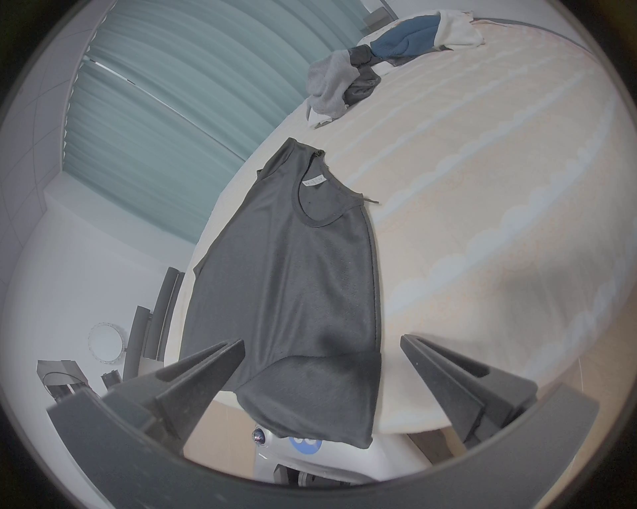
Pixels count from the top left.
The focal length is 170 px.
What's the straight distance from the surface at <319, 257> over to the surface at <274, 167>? 33.8 cm
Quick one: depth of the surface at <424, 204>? 12.1 cm
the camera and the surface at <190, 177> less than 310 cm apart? yep
